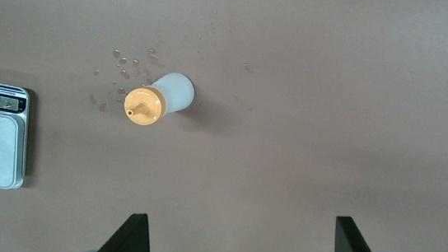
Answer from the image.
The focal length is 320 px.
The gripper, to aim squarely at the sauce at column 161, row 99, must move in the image up.
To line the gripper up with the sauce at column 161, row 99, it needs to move 5.3 inches left.
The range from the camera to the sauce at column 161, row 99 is 17.6 inches.
